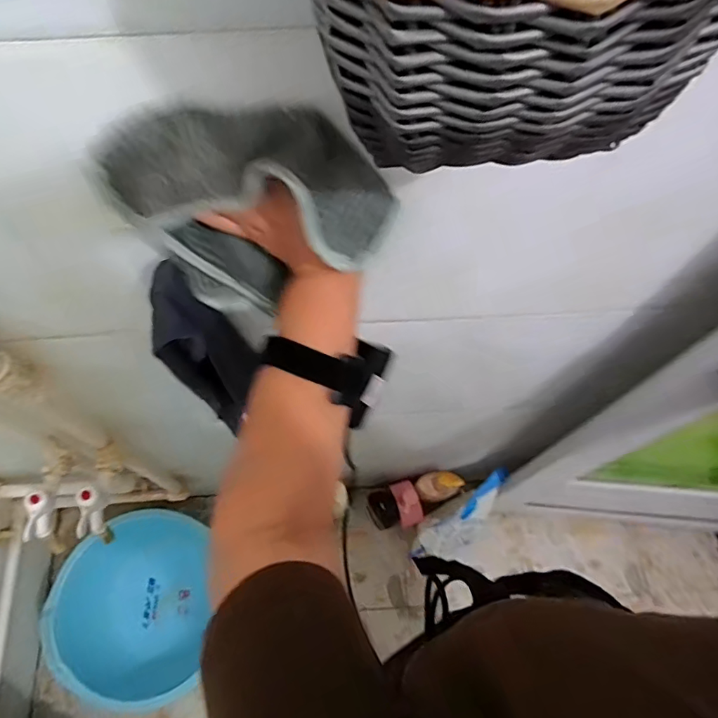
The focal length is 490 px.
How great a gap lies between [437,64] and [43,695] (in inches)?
59.23

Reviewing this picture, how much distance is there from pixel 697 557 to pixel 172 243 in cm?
147.2

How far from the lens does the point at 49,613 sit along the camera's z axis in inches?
39.36

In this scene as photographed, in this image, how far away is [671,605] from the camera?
4.029ft

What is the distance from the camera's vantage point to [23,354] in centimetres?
51.8

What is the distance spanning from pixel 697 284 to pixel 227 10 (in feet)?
1.584

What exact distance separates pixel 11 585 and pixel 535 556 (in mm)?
1248

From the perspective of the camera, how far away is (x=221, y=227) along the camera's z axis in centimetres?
35.6

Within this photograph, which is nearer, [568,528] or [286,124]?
[286,124]

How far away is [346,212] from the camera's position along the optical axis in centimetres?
31.3

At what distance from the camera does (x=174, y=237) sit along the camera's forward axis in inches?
13.72

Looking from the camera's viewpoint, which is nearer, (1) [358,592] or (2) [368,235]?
(2) [368,235]

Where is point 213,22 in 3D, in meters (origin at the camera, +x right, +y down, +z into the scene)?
(-0.072, -0.165, 0.250)

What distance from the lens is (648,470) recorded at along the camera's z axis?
1.110 metres

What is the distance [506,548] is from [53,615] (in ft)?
3.536

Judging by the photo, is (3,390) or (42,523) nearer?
(3,390)

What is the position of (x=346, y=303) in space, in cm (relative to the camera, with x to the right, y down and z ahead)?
(-1.0, -3.8, 35.2)

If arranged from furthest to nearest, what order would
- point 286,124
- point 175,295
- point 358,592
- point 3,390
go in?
point 358,592
point 3,390
point 175,295
point 286,124

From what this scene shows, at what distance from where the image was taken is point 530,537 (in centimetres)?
128.7

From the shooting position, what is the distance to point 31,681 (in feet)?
3.567

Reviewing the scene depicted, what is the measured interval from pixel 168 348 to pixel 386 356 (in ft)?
0.633

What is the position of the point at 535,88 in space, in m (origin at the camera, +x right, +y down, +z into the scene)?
(0.053, -0.082, 0.158)

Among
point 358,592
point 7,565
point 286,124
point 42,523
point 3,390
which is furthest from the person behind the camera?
point 358,592
